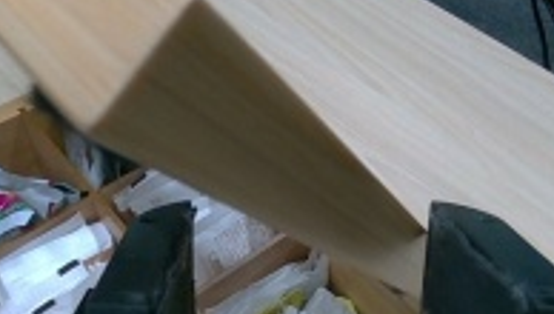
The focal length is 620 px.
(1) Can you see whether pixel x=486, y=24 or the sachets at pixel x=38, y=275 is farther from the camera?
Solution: pixel x=486, y=24
